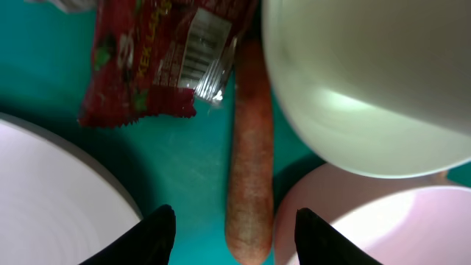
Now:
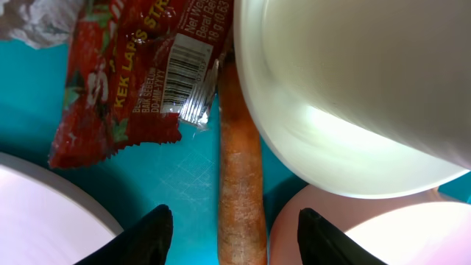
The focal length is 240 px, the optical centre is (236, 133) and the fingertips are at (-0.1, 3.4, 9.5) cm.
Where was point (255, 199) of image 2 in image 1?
[265, 177]
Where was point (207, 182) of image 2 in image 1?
[218, 160]
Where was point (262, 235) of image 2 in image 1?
[269, 214]
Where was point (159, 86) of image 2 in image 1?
[178, 60]
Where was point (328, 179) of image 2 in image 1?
[343, 157]
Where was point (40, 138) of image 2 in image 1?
[57, 104]
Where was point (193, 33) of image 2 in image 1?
[213, 9]
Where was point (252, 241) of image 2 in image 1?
[260, 218]
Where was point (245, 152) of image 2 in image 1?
[258, 130]
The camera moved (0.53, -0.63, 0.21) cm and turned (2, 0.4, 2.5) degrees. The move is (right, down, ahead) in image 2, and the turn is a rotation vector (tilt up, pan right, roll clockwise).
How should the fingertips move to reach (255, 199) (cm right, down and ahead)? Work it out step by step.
Same point in image 1: (265, 177)
Lens distortion: small
With the camera's turn undone = (265, 177) rotated by (-2, -0.4, -2.5) degrees = (266, 184)
Disparity in y = 184 - 199 = -15 px
Pixels from centre = 184 - 133 = 51 px
Depth = (focal length × move down - pixels from centre × move ahead) / disparity = (240 × (-0.63) - 51 × 0.21) / (-15) = (-151.2 - 10.71) / (-15) = -161.91 / (-15) = 10.8 cm
Right of the camera = (x - centre x) × depth / focal length = (255 - 236) × 10.8 / 240 = 0.9 cm
Down from the camera = (y - centre y) × depth / focal length = (199 - 133) × 10.8 / 240 = 3.0 cm
From the fingertips = (right, down, depth) - fingertips = (0.9, 3.0, 10.8) - (-0.1, 3.4, 9.5) = (1.0, -0.4, 1.3) cm
If I closed now, would that point be between the fingertips? maybe
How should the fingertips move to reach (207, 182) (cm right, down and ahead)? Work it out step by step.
Same point in image 1: (218, 160)
Lens distortion: small
With the camera's turn undone = (218, 160) rotated by (-2, -0.4, -2.5) degrees = (218, 169)
Disparity in y = 169 - 182 = -13 px
Pixels from centre = 169 - 133 = 36 px
Depth = (focal length × move down - pixels from centre × move ahead) / disparity = (240 × (-0.63) - 36 × 0.21) / (-13) = (-151.2 - 7.56) / (-13) = -158.76 / (-13) = 12.2 cm
Right of the camera = (x - centre x) × depth / focal length = (207 - 236) × 12.2 / 240 = -1.5 cm
Down from the camera = (y - centre y) × depth / focal length = (182 - 133) × 12.2 / 240 = 2.5 cm
From the fingertips = (right, down, depth) - fingertips = (-1.5, 2.5, 12.2) - (-0.1, 3.4, 9.5) = (-1.4, -0.9, 2.7) cm
If I closed now, would that point be between the fingertips? no
